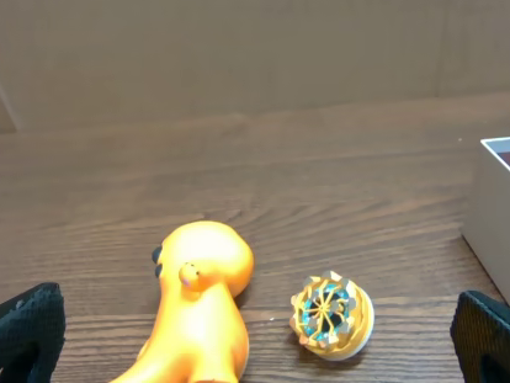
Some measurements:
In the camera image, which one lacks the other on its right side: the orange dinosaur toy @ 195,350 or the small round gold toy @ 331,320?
The small round gold toy.
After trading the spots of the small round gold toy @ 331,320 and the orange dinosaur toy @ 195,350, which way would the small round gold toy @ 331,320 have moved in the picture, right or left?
Left.
